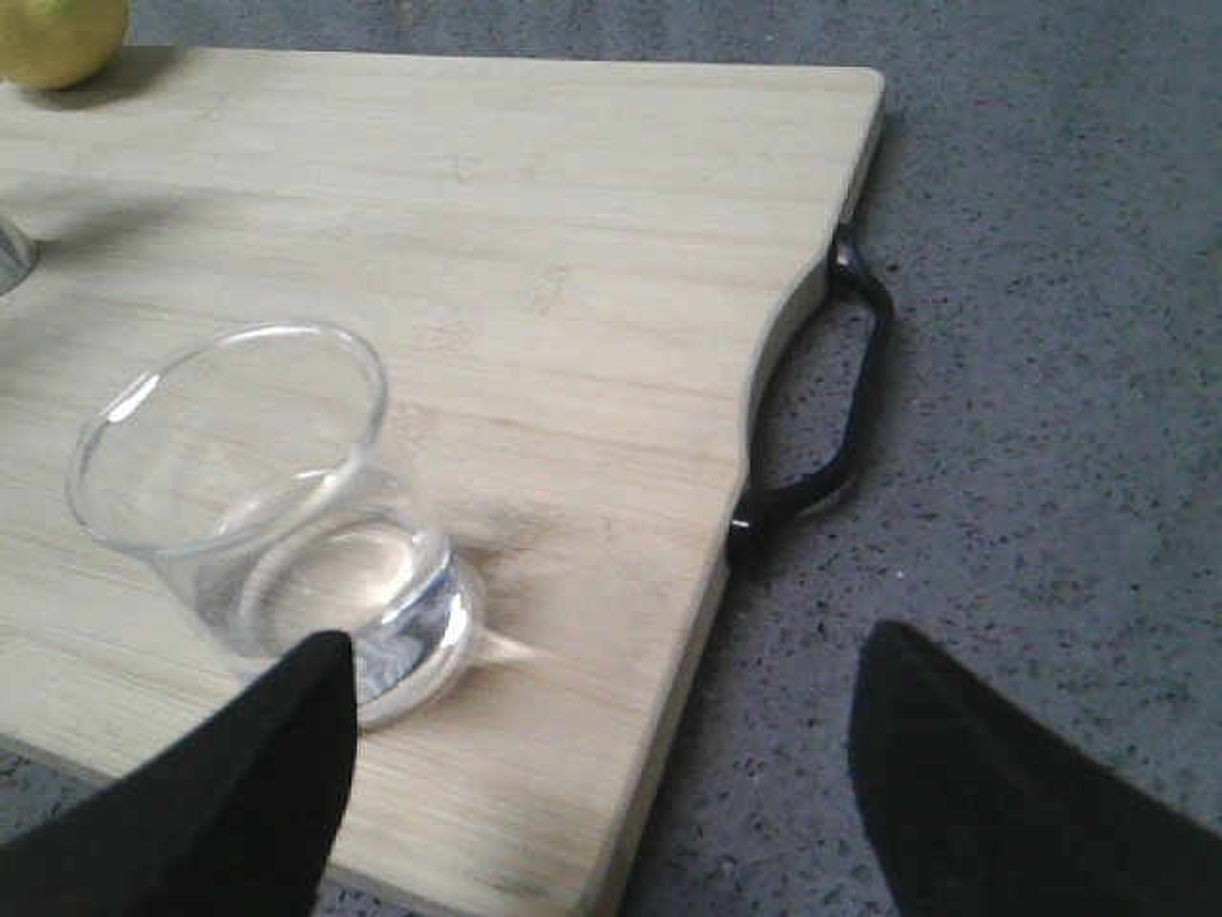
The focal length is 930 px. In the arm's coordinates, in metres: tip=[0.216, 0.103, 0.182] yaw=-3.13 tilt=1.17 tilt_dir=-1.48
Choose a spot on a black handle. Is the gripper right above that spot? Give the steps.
Black handle: at (766, 511)
Going straight down, the gripper lands at: (692, 891)
Offset right in the image: about 0.024 m
Offset up in the image: about 0.069 m
Image right, in the arm's axes = (cos(yaw), sin(yaw)) = (cos(-3.13), sin(-3.13)) = (-1.000, -0.012)
Image up, in the arm's axes = (-sin(yaw), cos(yaw)) = (0.012, -1.000)
Move = offset right * image right + offset up * image up = 0.024 * (-1.000, -0.012) + 0.069 * (0.012, -1.000) = (-0.023, -0.069) m
Goal = tip + move = (0.216, 0.103) + (-0.023, -0.069) = (0.193, 0.034) m
Distance to move = sqrt((-0.023)^2 + (-0.069)^2) = 0.073 m
Lined up (within 0.02 m)? 0.073 >= 0.02, so no
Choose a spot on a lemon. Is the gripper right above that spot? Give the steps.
Lemon: at (58, 42)
Going straight down, the gripper lands at: (692, 891)
Offset right in the image: about -0.209 m
Offset up in the image: about 0.303 m
Image right, in the arm's axes = (cos(yaw), sin(yaw)) = (cos(-3.13), sin(-3.13)) = (-1.000, -0.012)
Image up, in the arm's axes = (-sin(yaw), cos(yaw)) = (0.012, -1.000)
Move = offset right * image right + offset up * image up = -0.209 * (-1.000, -0.012) + 0.303 * (0.012, -1.000) = (0.213, -0.300) m
Goal = tip + move = (0.216, 0.103) + (0.213, -0.300) = (0.429, -0.197) m
Distance to move = sqrt(0.213^2 + (-0.300)^2) = 0.368 m
Lined up (within 0.02 m)? 0.368 >= 0.02, so no
